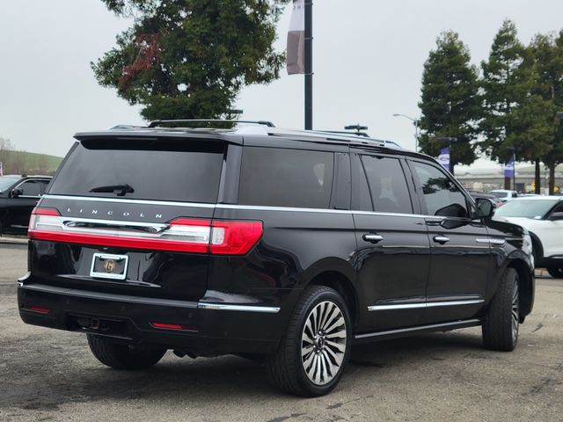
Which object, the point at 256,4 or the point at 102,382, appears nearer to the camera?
the point at 102,382

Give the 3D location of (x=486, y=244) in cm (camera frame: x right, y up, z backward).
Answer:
(183, -30, -775)

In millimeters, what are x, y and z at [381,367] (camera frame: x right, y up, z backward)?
(814, -1273, -7086)

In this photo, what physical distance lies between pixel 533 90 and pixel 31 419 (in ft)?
236

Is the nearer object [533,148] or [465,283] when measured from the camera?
[465,283]

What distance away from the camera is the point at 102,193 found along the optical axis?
5730mm

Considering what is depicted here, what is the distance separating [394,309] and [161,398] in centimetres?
191

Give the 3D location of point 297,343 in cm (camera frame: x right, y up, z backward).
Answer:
(10, -85, -557)

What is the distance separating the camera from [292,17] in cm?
1700

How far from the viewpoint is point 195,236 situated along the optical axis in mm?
5297

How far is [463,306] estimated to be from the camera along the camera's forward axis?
7.44 meters

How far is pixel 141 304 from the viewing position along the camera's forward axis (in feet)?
17.4

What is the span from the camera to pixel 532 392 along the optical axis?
20.4 feet

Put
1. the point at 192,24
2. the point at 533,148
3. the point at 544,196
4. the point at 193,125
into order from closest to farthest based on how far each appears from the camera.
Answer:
1. the point at 193,125
2. the point at 544,196
3. the point at 192,24
4. the point at 533,148

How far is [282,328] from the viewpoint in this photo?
5.50 m

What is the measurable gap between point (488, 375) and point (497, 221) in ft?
5.86

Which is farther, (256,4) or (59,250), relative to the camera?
(256,4)

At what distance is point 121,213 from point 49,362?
191 centimetres

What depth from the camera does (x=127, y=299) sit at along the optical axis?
17.6ft

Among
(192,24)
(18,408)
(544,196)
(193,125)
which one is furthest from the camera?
(192,24)

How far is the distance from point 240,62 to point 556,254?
21707mm

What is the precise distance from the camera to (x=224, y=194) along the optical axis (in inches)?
212

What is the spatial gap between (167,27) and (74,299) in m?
33.7
